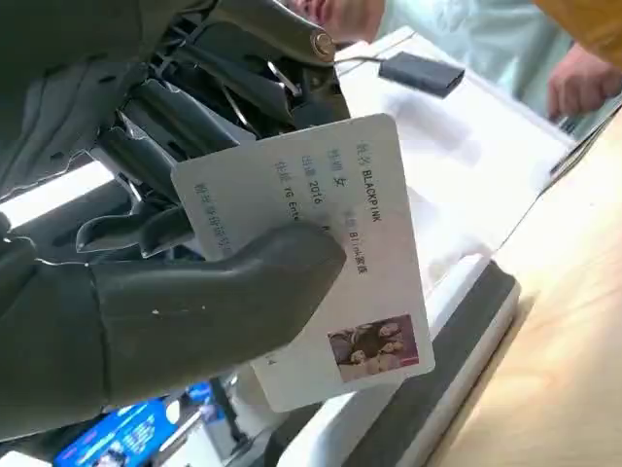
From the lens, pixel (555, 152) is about 426 millimeters away.
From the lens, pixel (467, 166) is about 391 millimeters away.
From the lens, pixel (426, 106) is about 428 millimeters away.
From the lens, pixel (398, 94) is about 428 millimeters away.
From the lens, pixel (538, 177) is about 400 millimeters away.
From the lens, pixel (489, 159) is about 402 millimeters away.
